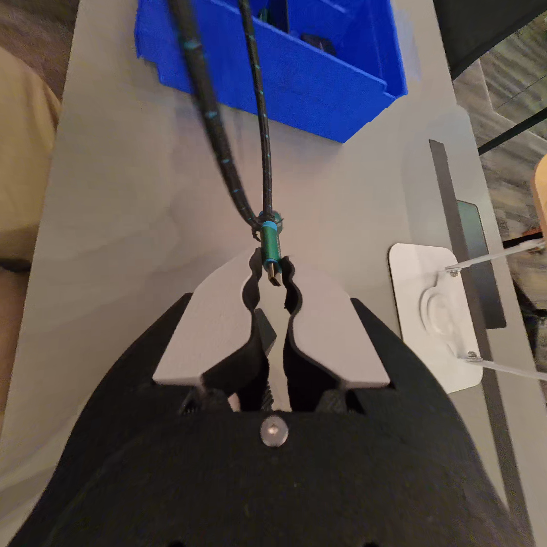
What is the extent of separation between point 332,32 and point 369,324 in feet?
1.674

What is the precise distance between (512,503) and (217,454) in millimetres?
560

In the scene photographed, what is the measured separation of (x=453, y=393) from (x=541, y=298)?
2576mm

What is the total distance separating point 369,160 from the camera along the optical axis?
38.4cm

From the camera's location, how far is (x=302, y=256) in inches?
11.56

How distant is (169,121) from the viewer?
262 millimetres

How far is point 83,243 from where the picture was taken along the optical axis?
0.206 metres

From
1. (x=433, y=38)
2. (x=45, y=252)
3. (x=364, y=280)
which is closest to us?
(x=45, y=252)

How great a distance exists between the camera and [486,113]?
2.308 m

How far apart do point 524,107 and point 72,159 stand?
4.526 meters

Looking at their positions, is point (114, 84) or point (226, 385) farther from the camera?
point (114, 84)

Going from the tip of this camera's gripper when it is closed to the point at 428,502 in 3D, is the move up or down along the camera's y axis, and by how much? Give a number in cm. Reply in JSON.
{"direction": "down", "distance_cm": 5.1}

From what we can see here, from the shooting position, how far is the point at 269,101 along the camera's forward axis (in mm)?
287

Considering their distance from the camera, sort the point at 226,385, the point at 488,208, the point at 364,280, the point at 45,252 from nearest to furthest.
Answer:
1. the point at 226,385
2. the point at 45,252
3. the point at 364,280
4. the point at 488,208

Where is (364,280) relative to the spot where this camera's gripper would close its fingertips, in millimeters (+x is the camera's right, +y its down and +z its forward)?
(129, 21, 182)

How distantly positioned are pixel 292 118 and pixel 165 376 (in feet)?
1.152

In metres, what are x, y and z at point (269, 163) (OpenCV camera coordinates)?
(-0.002, -0.073, 0.153)

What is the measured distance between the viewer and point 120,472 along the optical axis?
4.3 centimetres

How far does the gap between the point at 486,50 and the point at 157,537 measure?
126.2cm

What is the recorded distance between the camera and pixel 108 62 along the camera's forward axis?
0.248m

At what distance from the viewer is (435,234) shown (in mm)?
412

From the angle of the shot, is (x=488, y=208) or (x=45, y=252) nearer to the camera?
(x=45, y=252)

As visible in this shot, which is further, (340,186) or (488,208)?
(488,208)

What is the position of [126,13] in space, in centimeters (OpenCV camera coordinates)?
(-17.1, -30.3, 26.8)

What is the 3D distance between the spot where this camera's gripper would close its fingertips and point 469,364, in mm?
412

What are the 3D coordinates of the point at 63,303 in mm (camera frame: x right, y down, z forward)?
(-175, 25, 191)

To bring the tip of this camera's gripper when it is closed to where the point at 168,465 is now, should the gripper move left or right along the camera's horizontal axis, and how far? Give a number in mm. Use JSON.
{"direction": "left", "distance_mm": 20}
